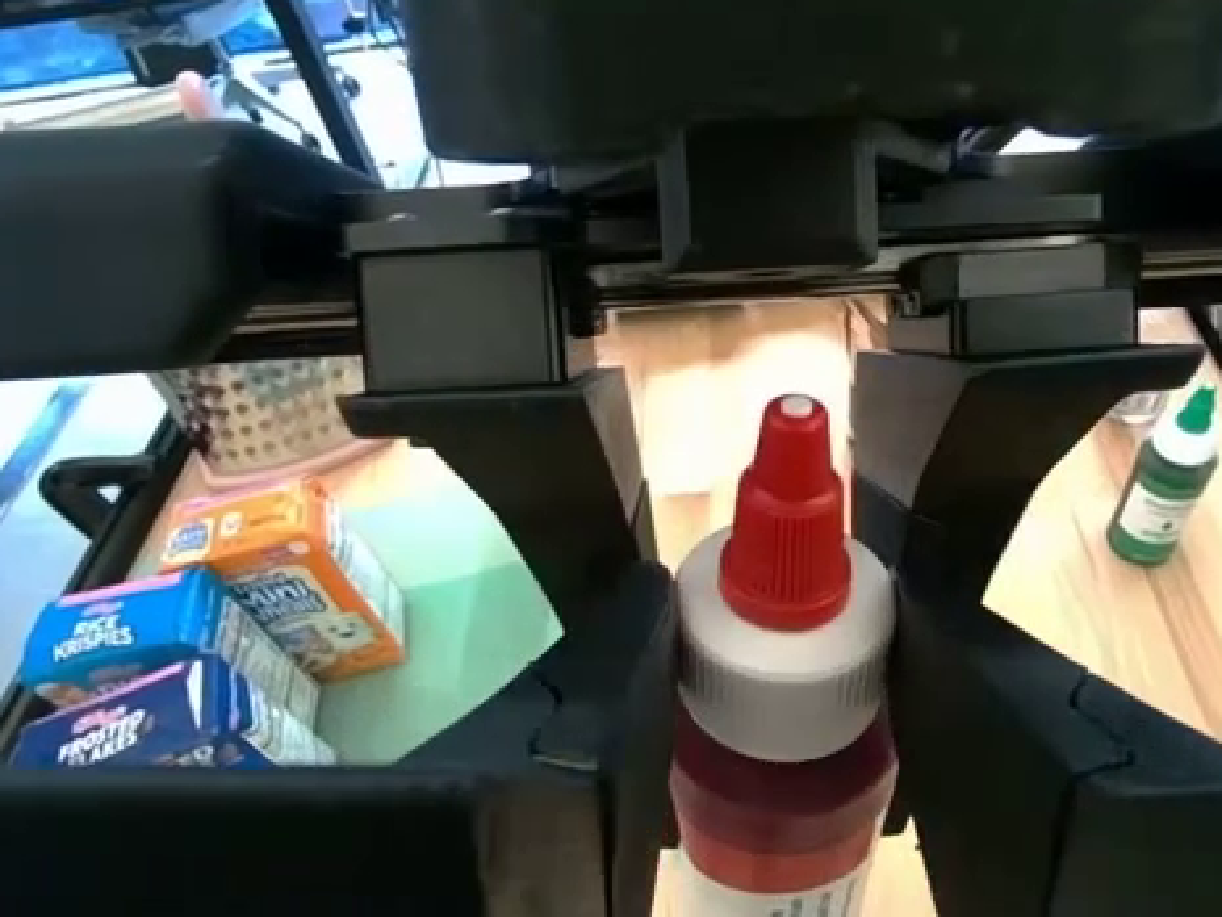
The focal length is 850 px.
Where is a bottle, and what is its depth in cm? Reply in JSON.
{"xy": [1176, 461], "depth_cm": 39.8}
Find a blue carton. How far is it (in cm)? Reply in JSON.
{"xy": [114, 631], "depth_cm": 35.8}
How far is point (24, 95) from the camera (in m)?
3.135
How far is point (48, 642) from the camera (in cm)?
35.9
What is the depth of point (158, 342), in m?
0.089
